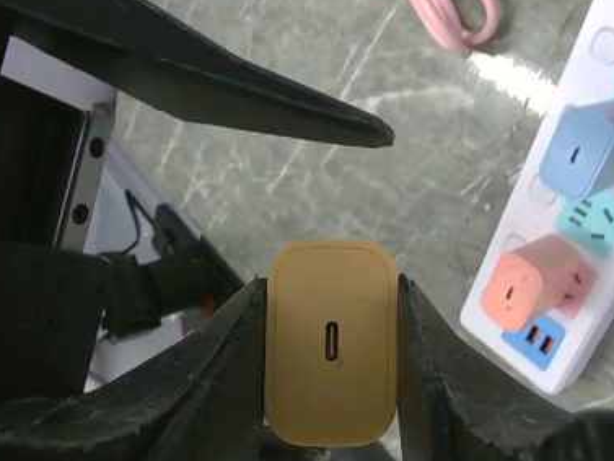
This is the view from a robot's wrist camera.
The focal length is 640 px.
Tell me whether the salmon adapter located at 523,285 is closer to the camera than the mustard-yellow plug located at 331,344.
No
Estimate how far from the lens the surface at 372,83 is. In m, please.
0.471 meters
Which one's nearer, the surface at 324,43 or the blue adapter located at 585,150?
The blue adapter located at 585,150
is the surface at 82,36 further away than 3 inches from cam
Yes
